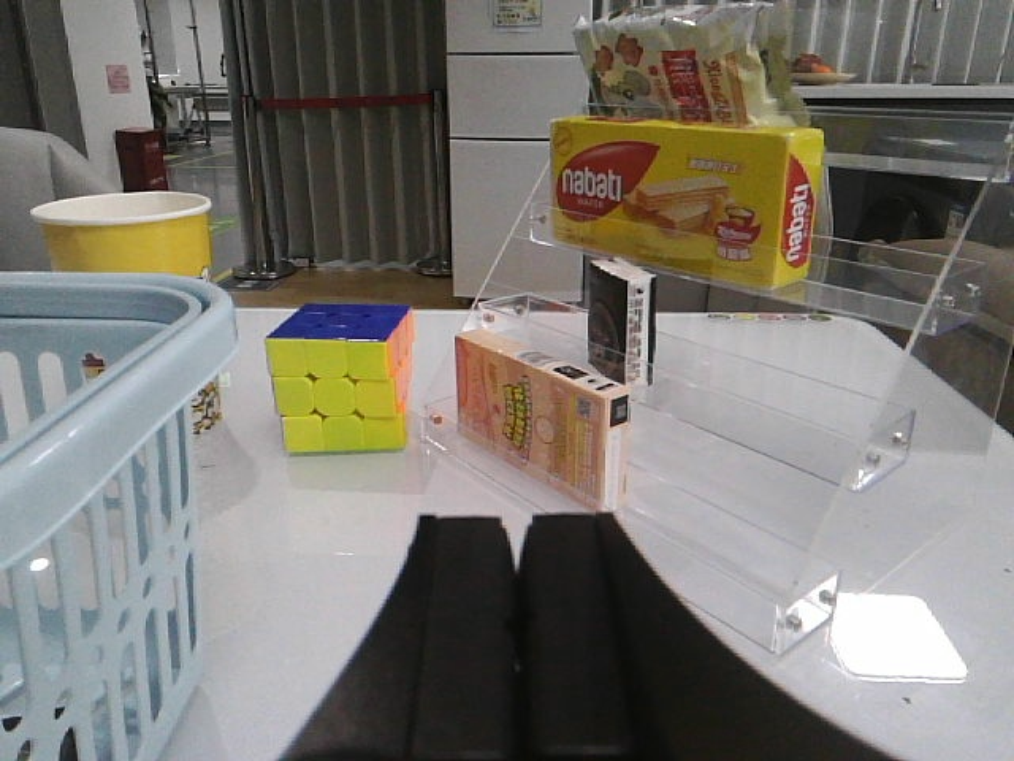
How wide should I open the fingers to get around the yellow nabati wafer box at (709, 202)?
a: 9 cm
b: 6 cm
c: 2 cm
d: 3 cm
-> a
Which lies at a shorter distance from the camera: the yellow nabati wafer box at (709, 202) or the colour cube at (339, 357)?
a: the yellow nabati wafer box
b: the colour cube
-> a
How far off is the orange box at (550, 416) from whoever took this picture?
a: 513 cm
b: 237 cm
c: 51 cm
d: 110 cm
-> c
Please report the distance between the lens and the basket at (100, 609).
a: 26 cm
b: 16 cm
-> a
